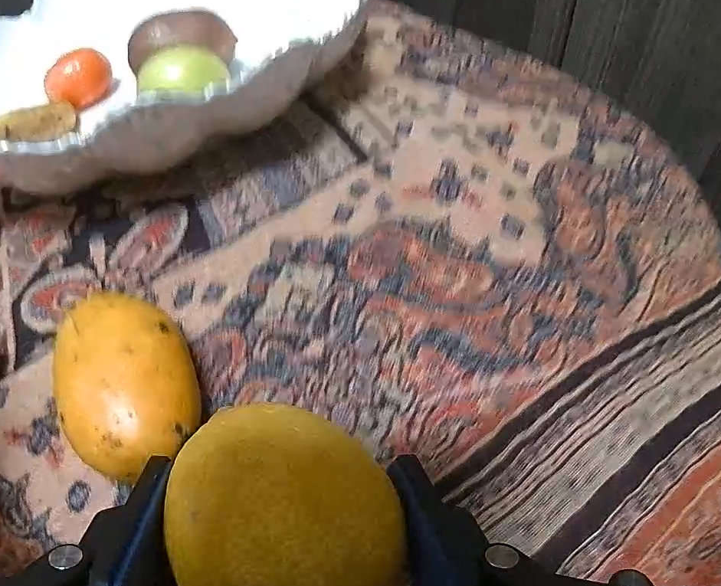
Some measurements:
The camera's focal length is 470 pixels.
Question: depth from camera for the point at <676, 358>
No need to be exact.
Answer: I'd estimate 17 cm.

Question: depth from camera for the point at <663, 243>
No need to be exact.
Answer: I'd estimate 20 cm.

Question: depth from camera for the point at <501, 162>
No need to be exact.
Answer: I'd estimate 22 cm.

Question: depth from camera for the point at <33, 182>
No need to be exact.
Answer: I'd estimate 16 cm.

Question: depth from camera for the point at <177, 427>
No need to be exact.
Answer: I'd estimate 12 cm.

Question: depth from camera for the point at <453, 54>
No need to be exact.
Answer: I'd estimate 28 cm.

